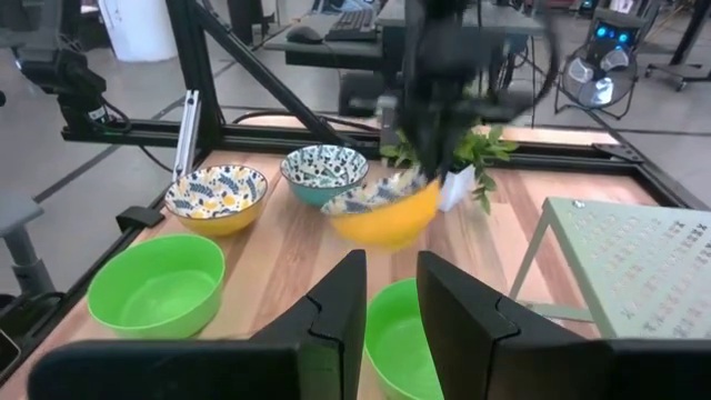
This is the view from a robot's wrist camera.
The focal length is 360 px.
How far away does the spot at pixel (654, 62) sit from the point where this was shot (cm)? 386.7 centimetres
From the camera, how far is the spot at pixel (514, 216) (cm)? 50.6 centimetres
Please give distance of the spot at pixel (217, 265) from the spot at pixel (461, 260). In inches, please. 10.9 inches
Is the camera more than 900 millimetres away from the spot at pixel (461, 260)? No
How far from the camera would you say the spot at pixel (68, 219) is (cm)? 183.3 centimetres
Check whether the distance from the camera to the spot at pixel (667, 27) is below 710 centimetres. Yes
